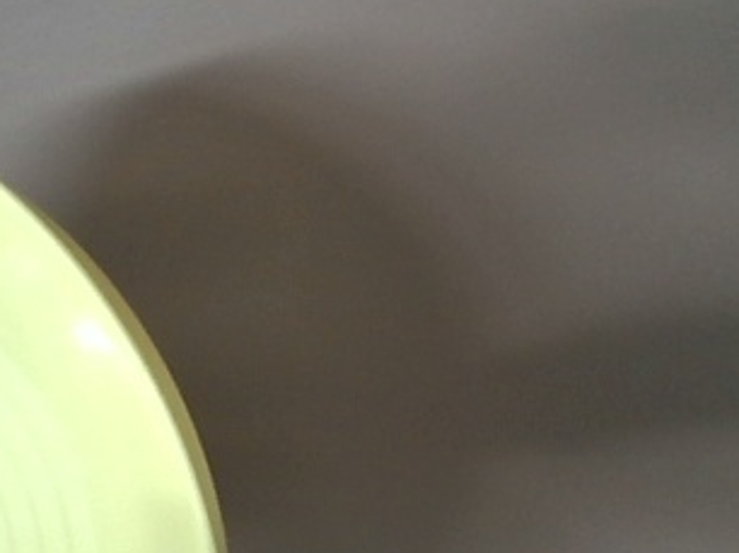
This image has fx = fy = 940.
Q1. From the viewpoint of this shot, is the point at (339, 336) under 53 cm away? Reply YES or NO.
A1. YES

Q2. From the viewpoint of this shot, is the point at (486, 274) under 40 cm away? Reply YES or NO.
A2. YES

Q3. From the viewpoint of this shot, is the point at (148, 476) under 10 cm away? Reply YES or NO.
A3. NO

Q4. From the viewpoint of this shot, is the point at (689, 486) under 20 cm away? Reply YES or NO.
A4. NO

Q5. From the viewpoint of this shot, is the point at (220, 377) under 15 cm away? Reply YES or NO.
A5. NO

